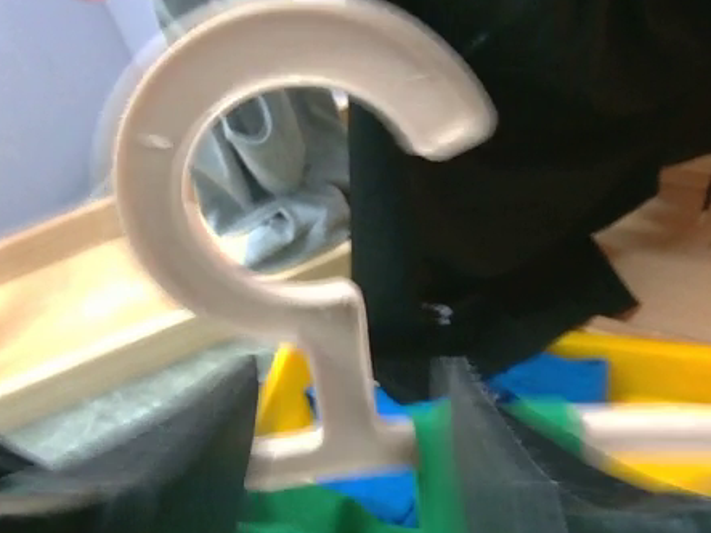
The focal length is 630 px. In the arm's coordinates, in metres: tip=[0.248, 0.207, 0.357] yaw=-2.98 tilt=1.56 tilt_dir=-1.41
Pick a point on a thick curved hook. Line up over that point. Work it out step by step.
Thick curved hook: pixel (262, 40)
Spot straight below the gripper: (384, 435)
Offset right in the image ≈ 0.003 m
Offset up in the image ≈ 0.026 m
Image right, in the arm's axes = (cos(yaw), sin(yaw)) = (cos(-2.98), sin(-2.98)) = (-0.987, -0.161)
Image up, in the arm's axes = (-sin(yaw), cos(yaw)) = (0.161, -0.987)
Move = offset right * image right + offset up * image up = 0.003 * (-0.987, -0.161) + 0.026 * (0.161, -0.987) = (0.001, -0.026) m
New position = tip + move = (0.248, 0.207) + (0.001, -0.026) = (0.249, 0.181) m
Distance to move = sqrt(0.001^2 + (-0.026)^2) = 0.026 m
Already lined up (within 0.02 m)? 0.026 >= 0.02, so no
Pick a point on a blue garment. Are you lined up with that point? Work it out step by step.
Blue garment: pixel (548, 376)
Spot straight below the gripper: (384, 435)
Offset right in the image ≈ 0.064 m
Offset up in the image ≈ 0.176 m
Image right, in the arm's axes = (cos(yaw), sin(yaw)) = (cos(-2.98), sin(-2.98)) = (-0.987, -0.161)
Image up, in the arm's axes = (-sin(yaw), cos(yaw)) = (0.161, -0.987)
Move = offset right * image right + offset up * image up = 0.064 * (-0.987, -0.161) + 0.176 * (0.161, -0.987) = (-0.035, -0.184) m
New position = tip + move = (0.248, 0.207) + (-0.035, -0.184) = (0.213, 0.023) m
Distance to move = sqrt((-0.035)^2 + (-0.184)^2) = 0.187 m
Lined up (within 0.02 m)? 0.187 >= 0.02, so no
